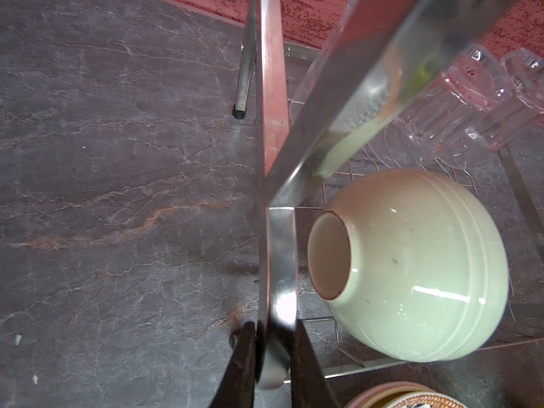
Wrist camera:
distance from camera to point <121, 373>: 176 millimetres
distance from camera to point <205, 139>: 256 millimetres
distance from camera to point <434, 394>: 182 millimetres
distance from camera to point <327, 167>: 65 millimetres
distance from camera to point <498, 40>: 357 millimetres
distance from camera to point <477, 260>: 104 millimetres
